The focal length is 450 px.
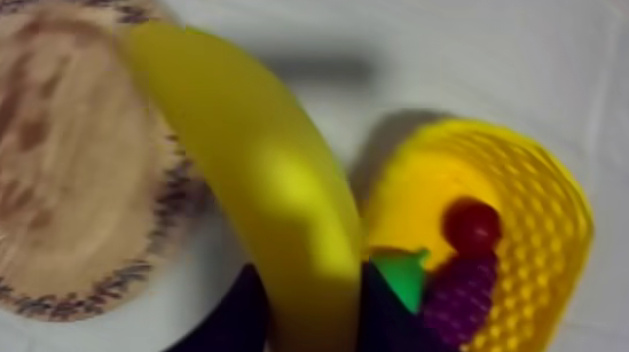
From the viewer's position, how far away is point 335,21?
35.5cm

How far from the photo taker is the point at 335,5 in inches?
13.95

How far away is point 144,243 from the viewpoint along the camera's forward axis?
0.33m

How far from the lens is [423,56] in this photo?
0.36 meters

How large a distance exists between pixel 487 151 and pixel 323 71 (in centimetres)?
14.5

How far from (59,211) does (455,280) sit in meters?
0.33

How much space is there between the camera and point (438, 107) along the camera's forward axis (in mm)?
367

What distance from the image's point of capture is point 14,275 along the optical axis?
0.32 metres

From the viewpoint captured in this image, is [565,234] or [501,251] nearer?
[565,234]

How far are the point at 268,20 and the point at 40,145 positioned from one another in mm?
222

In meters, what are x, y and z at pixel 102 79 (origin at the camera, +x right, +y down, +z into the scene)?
(-0.175, -0.079, 0.331)

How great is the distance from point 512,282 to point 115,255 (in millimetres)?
331

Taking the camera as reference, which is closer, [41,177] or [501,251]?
[41,177]

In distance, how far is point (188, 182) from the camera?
1.092 feet

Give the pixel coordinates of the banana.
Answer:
[260,179]

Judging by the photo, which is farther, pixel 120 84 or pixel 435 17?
pixel 435 17

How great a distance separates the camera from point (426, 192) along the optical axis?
0.37 metres

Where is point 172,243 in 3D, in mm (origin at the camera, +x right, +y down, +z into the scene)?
(-110, 52, 331)
